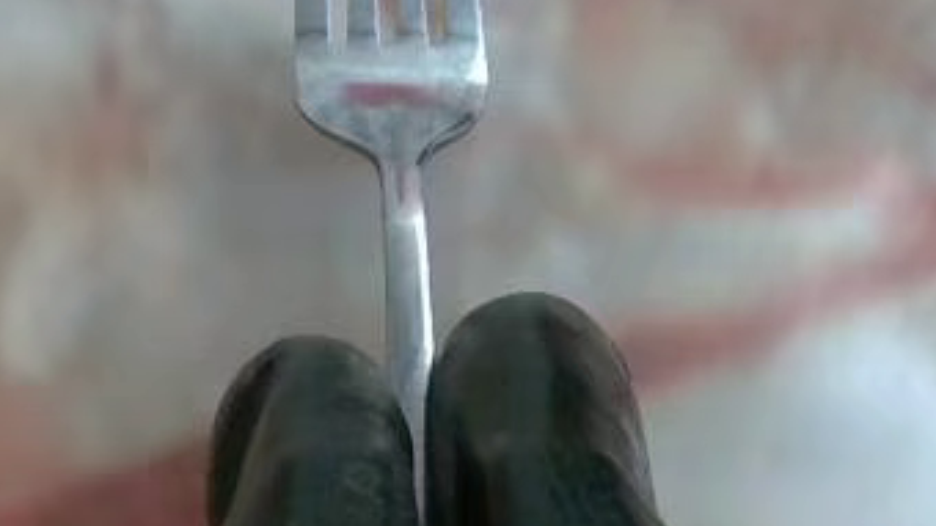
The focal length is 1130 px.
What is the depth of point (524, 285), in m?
0.146
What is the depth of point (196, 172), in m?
0.162
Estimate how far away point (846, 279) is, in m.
0.144
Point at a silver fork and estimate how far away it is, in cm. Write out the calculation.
Location: (395, 95)
Endpoints: (312, 123), (472, 123)
Size in the image = 472 - 312 = 160 px
Real size ~ 2.0 cm
Depth = focal length * real size / size in the image = 1130 * 2.0 / 160 = 14.1 cm
